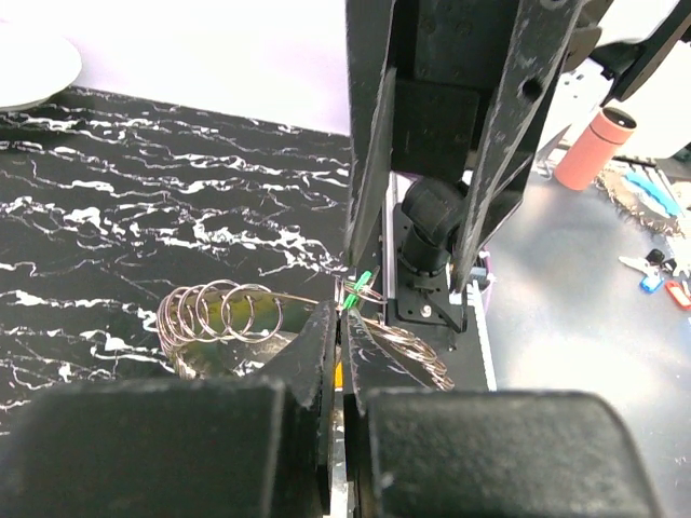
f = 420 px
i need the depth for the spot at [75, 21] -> It's roughly 25.6 in from the lens.
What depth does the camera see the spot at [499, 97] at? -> That's 6.3 in.
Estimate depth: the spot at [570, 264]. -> 25.2 in, roughly.
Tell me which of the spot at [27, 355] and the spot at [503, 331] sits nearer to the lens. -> The spot at [27, 355] is the nearer one.
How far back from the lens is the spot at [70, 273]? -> I'd say 18.6 in.
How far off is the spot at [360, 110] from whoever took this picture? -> Depth: 6.9 in.
